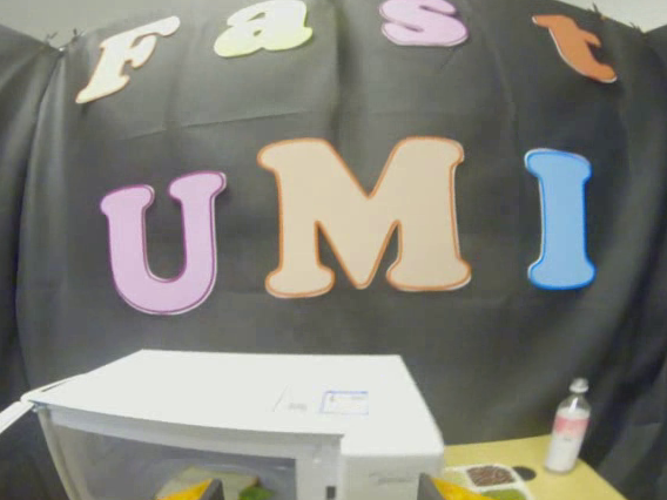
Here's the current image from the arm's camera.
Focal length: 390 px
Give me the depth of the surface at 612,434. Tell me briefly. Roughly 0.639 metres from the viewpoint.
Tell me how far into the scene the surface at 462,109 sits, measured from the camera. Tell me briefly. I'd say 0.711 metres.
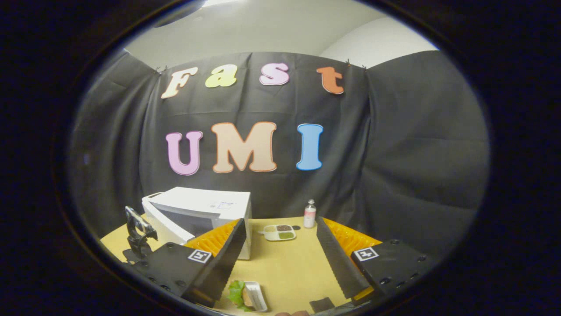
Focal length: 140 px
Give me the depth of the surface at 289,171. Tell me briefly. Roughly 0.857 metres from the viewpoint.
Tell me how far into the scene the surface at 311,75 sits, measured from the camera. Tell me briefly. I'd say 0.844 metres.
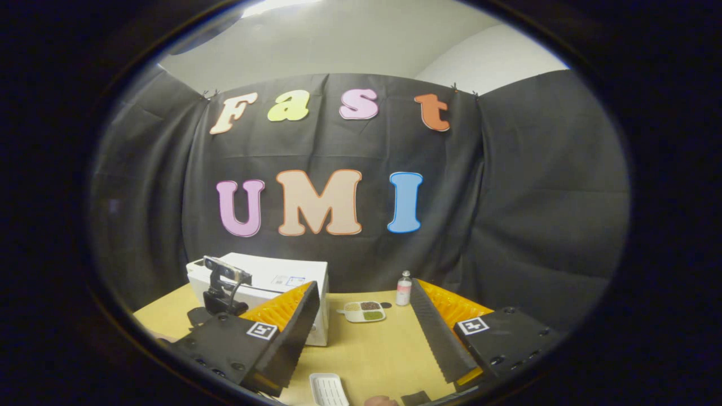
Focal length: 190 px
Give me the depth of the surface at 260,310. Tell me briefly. Roughly 0.084 metres from the viewpoint.
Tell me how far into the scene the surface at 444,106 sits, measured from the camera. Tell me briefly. I'd say 0.865 metres.
